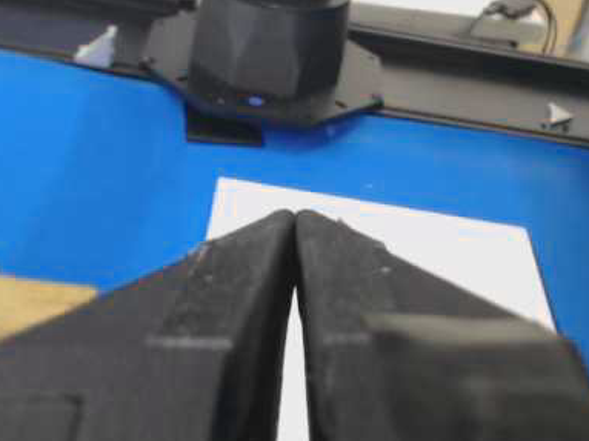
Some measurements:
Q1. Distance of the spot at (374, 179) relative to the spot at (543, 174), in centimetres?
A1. 14.8 centimetres

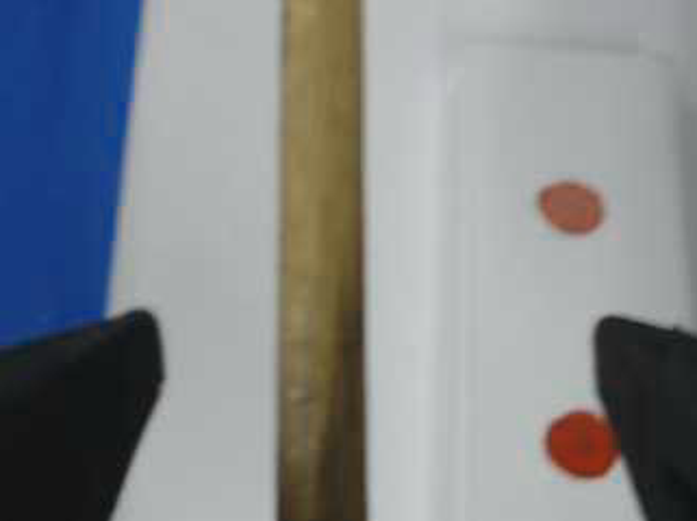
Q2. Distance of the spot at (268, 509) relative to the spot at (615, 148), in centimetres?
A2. 12.5 centimetres

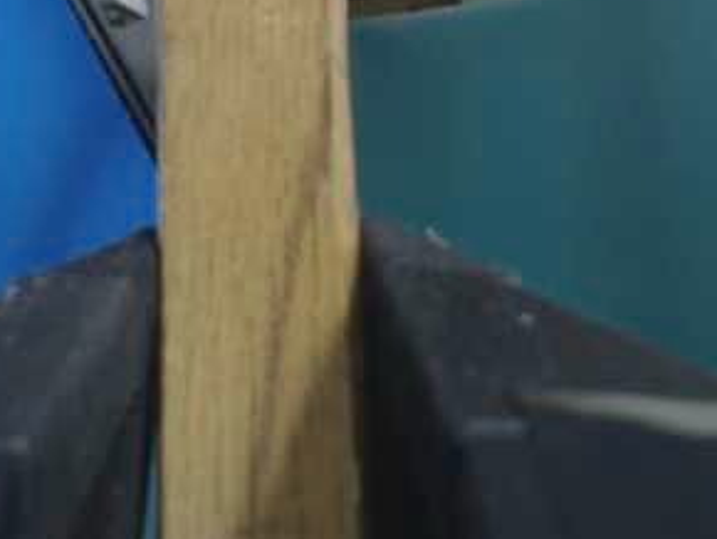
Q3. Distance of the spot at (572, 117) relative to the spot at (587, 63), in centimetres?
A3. 3.1 centimetres

